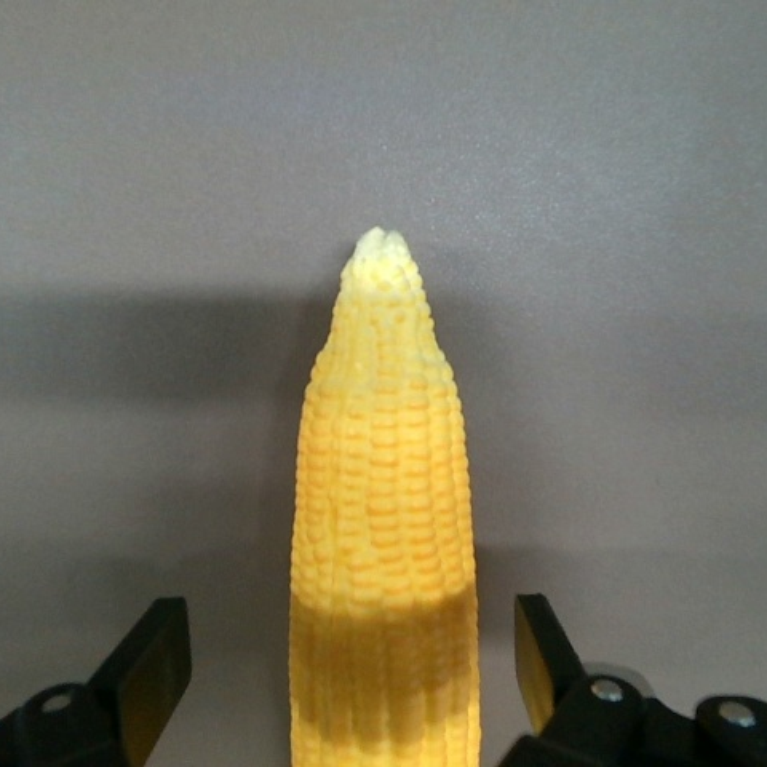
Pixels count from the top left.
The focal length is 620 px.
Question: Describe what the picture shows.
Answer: A yellow corn cob lies on a plain grey surface between the two black jaws of a gripper.

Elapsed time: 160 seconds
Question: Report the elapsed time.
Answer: The elapsed time is 160 seconds.

Question: Before approaching the cob @ (381, 513), how far must I move horizontally and vertically to be lined up in cm?
Answer: 0.8 right, then 3.7 up

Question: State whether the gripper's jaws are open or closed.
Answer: Open

Question: the depth at the cob @ (381, 513) in cm? Leave out the unit.
Answer: 13.0

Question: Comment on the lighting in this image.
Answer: The lighting is uneven, with soft shadows falling across the scene.

